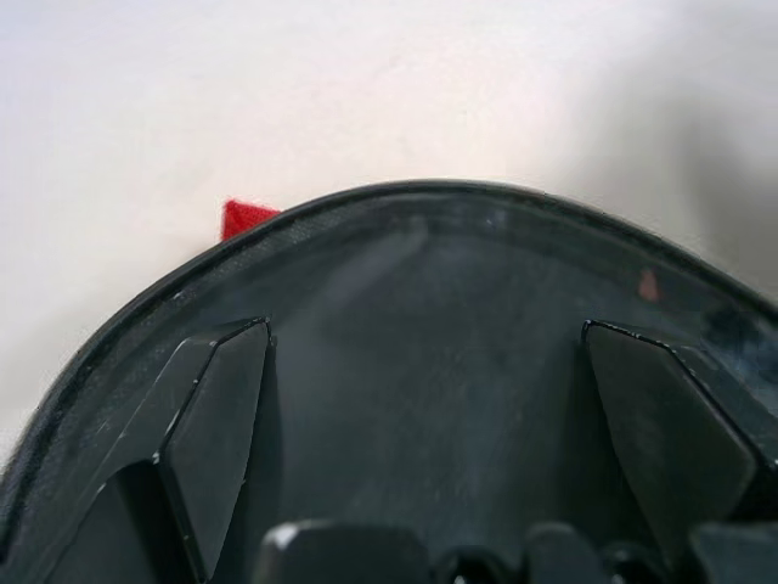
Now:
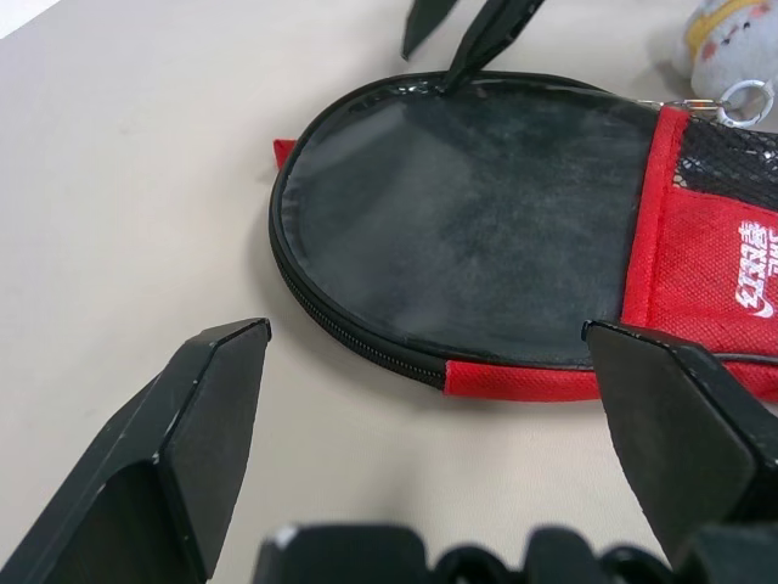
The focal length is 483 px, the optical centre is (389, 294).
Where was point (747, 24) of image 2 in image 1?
out of view
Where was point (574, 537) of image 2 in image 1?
on the gripper
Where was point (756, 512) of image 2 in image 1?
on the gripper
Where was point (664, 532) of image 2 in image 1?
on the gripper
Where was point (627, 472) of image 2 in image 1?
on the gripper
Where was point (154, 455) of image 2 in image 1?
on the gripper
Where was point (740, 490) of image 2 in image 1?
on the gripper
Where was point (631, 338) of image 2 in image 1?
on the gripper
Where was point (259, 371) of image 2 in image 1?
on the gripper
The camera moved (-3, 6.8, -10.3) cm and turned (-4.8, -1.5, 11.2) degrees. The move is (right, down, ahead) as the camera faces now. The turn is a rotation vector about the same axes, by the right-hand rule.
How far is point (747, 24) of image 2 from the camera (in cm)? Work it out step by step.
Match in image 1: out of view, so can't triangulate
Estimated depth ≈ 22.6 cm
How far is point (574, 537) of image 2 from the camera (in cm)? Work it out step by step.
Match in image 1: it moves with the camera, so can't triangulate
Estimated depth ≈ 5.6 cm
